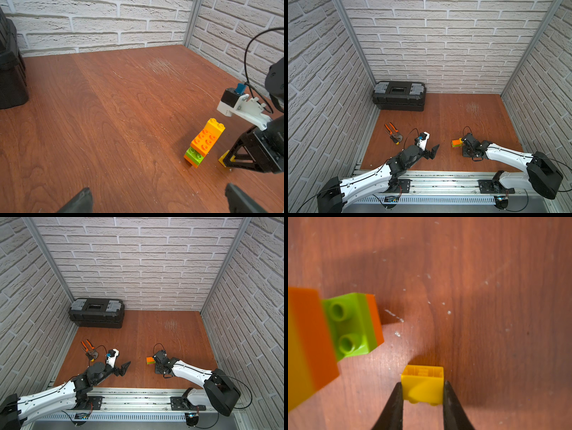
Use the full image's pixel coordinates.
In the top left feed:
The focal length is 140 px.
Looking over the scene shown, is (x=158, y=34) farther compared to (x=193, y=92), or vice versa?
(x=158, y=34)

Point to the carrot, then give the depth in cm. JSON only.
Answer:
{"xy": [204, 141], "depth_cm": 23.8}

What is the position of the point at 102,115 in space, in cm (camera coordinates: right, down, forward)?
(-9.4, 2.3, 35.9)

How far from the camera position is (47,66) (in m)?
0.490

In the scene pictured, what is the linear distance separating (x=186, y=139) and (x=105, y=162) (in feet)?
0.604

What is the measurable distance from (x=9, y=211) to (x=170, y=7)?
80.2 cm

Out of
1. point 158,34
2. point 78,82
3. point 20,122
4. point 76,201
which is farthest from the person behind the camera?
point 158,34

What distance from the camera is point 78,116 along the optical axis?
1.154 ft

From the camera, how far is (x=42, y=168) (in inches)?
10.39

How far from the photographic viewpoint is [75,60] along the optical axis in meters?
0.537

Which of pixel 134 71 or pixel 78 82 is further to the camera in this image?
pixel 134 71

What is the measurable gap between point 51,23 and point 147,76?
347mm

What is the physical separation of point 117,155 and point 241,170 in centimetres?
26.9

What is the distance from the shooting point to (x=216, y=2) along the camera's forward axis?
63.5 centimetres

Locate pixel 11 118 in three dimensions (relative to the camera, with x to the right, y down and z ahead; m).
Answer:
(-0.270, 0.025, 0.334)

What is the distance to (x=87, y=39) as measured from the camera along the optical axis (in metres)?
0.583

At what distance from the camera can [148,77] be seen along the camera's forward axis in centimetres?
50.4

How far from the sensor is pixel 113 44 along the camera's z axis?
25.15 inches
